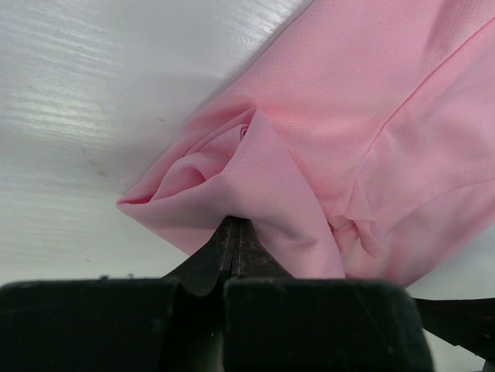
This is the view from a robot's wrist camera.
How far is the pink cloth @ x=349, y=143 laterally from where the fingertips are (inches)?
2.4 inches to the right.
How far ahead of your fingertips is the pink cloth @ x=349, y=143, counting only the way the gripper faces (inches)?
1.8 inches.
